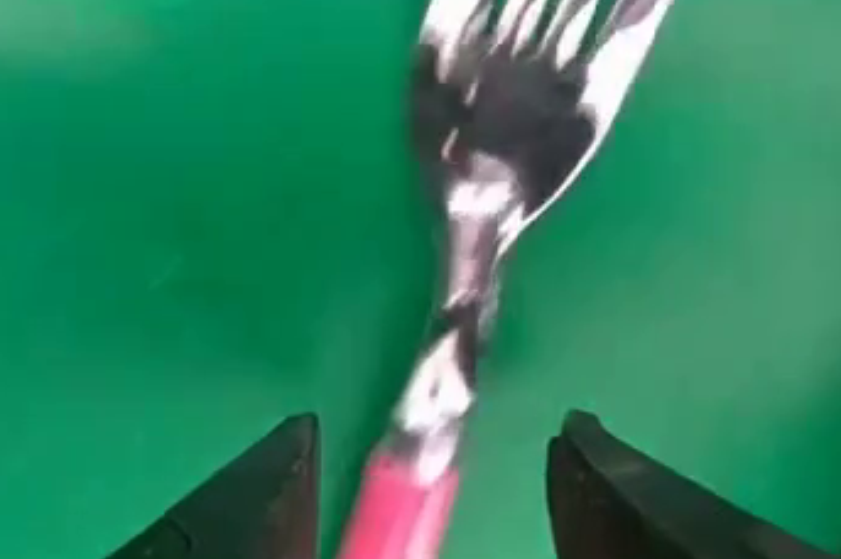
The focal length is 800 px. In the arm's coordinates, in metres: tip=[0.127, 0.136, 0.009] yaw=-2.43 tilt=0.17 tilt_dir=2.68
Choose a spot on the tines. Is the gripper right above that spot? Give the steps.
Tines: pixel (540, 35)
Going straight down, the gripper lands at: (441, 415)
Offset right in the image ~ 0.011 m
Offset up in the image ~ 0.053 m
Image right, in the arm's axes = (cos(yaw), sin(yaw)) = (cos(-2.43), sin(-2.43)) = (-0.757, -0.653)
Image up, in the arm's axes = (-sin(yaw), cos(yaw)) = (0.653, -0.757)
Move = offset right * image right + offset up * image up = 0.011 * (-0.757, -0.653) + 0.053 * (0.653, -0.757) = (0.026, -0.047) m
Goal = tip + move = (0.127, 0.136) + (0.026, -0.047) = (0.153, 0.089) m
Distance to move = sqrt(0.026**2 + (-0.047)**2) = 0.054 m
Lined up (within 0.02 m)? 0.054 >= 0.02, so no
